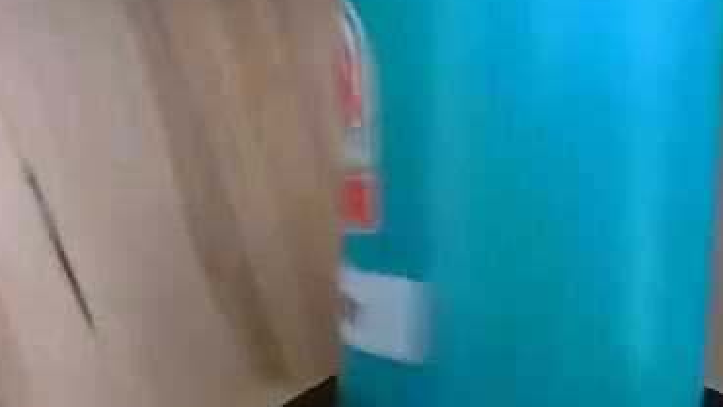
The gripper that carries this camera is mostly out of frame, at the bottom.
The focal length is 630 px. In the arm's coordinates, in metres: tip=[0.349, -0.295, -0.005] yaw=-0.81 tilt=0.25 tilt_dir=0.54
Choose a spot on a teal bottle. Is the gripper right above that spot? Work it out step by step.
Teal bottle: at (534, 273)
Spot straight below the gripper: (517, 400)
Error right in the image ≈ -0.005 m, ignoring height (the point only appears right of the landing spot because of the viewpoint)
Error up in the image ≈ 0.025 m
Image right, in the arm's axes = (cos(yaw), sin(yaw)) = (cos(-0.81), sin(-0.81)) = (0.689, -0.724)
Image up, in the arm's axes = (-sin(yaw), cos(yaw)) = (0.724, 0.689)
Move = error right * image right + error up * image up = -0.005 * (0.689, -0.724) + 0.025 * (0.724, 0.689) = (0.015, 0.021) m
Target = tip + move = (0.349, -0.295) + (0.015, 0.021) = (0.364, -0.274) m
Length of the move = sqrt(0.015^2 + 0.021^2) = 0.026 m
Lined up (within 0.02 m)? 0.026 >= 0.02, so no
